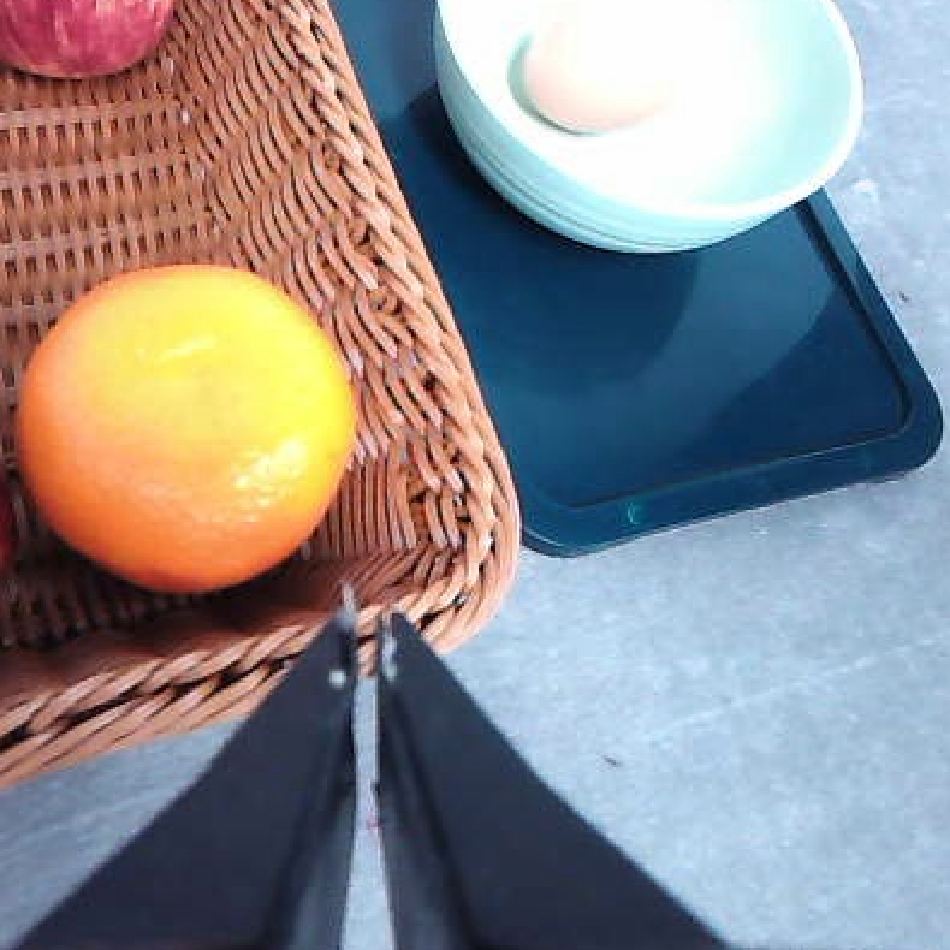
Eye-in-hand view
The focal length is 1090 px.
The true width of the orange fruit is 72 millimetres.
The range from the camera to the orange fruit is 228 millimetres.
